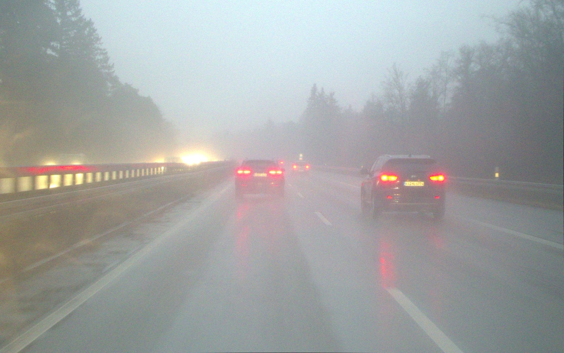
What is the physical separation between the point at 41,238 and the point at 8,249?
273 cm

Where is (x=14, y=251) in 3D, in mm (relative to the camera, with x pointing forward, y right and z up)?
(14121, -3731, -1087)

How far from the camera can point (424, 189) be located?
79.9 ft

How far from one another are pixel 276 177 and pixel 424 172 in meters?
12.7

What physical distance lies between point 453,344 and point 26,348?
3.51m

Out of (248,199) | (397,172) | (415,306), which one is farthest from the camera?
(248,199)

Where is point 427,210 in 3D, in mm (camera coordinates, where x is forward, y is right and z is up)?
(24424, 3570, -897)

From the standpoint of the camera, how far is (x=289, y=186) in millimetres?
36629

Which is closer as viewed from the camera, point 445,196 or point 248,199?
point 445,196

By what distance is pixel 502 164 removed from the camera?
42.6m

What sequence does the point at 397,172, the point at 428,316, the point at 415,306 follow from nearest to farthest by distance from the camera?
the point at 428,316 < the point at 415,306 < the point at 397,172

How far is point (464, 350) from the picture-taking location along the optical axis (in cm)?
801

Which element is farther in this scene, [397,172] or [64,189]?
[397,172]

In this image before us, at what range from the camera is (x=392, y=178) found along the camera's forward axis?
24499 mm

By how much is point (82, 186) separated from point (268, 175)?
14.7m

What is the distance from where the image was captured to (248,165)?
120ft

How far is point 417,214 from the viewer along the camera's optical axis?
24.4 metres

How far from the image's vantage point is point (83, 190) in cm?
2240

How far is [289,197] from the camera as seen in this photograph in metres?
36.5

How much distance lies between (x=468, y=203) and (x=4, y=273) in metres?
14.7

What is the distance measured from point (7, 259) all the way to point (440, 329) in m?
5.40

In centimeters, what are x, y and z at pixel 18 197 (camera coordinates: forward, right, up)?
(1702, -443, -41)

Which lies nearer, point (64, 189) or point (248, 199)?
point (64, 189)
